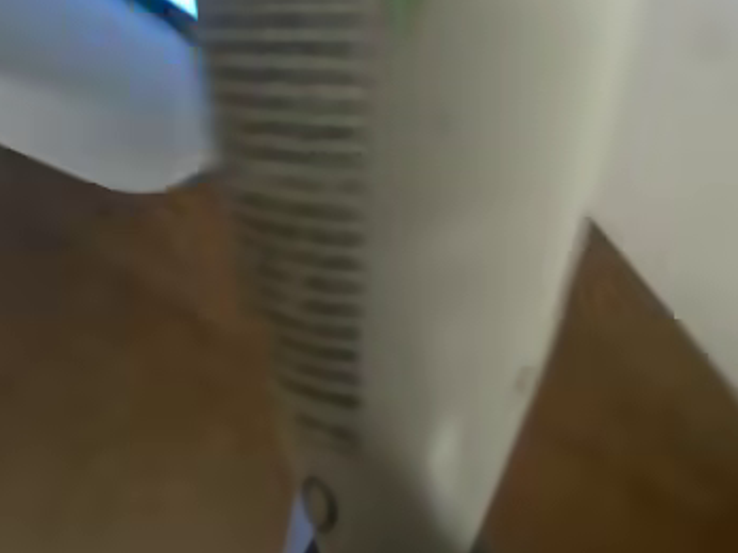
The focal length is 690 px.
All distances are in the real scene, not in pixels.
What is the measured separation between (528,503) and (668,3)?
228 mm

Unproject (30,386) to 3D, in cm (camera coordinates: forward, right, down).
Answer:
(18.8, -9.1, 3.0)

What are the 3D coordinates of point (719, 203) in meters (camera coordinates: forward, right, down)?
(0.320, 0.166, -0.035)

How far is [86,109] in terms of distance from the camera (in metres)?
0.173

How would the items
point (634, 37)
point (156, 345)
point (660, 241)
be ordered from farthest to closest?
point (660, 241)
point (634, 37)
point (156, 345)

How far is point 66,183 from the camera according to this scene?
19.5 centimetres

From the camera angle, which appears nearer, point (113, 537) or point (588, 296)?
point (113, 537)

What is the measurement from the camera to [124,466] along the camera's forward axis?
20.4 centimetres

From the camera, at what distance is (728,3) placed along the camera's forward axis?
0.743 ft

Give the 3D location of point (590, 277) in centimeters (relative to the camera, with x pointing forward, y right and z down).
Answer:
(36.9, 12.0, 0.1)

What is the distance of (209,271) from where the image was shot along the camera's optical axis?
22.3cm

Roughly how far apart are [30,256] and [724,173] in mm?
276

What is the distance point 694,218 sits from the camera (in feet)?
1.106

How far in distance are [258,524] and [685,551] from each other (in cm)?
34.2

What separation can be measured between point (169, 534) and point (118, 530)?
16 millimetres

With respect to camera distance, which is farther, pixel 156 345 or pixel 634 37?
pixel 634 37

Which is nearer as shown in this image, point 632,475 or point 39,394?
point 39,394

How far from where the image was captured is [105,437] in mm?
201

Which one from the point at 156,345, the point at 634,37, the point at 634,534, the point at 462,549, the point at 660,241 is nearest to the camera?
the point at 462,549

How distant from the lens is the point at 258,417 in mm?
234

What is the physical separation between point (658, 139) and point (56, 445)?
0.856 feet

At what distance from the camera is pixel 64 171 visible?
195 mm

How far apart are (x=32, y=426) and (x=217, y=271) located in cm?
7.0
